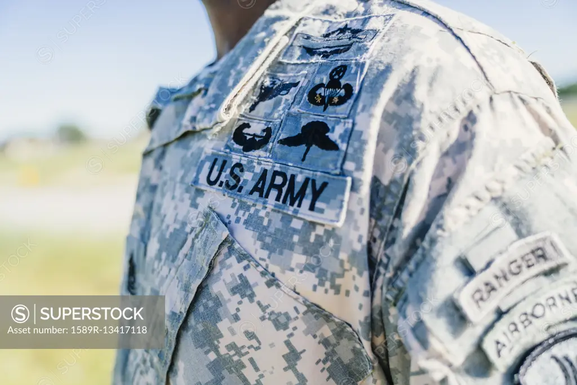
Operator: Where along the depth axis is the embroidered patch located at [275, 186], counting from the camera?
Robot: 51.4 centimetres
